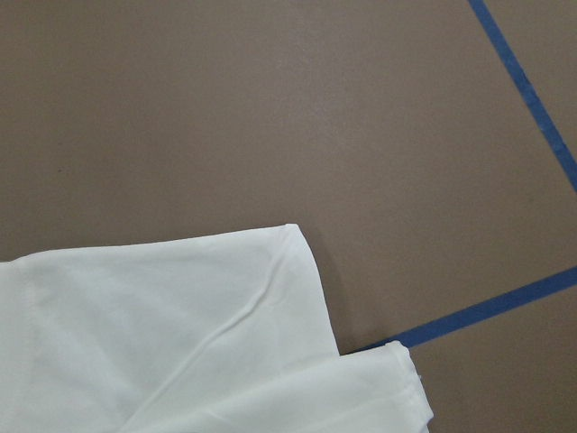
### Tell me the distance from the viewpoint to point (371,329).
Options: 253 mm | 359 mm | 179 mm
253 mm

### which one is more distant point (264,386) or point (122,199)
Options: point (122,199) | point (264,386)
point (122,199)

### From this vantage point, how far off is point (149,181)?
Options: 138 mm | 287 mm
287 mm

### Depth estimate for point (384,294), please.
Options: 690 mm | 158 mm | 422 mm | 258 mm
258 mm

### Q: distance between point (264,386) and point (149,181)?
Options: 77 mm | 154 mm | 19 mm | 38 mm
154 mm

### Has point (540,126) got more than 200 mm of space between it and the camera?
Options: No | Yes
Yes

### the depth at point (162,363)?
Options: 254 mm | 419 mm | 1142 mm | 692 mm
254 mm

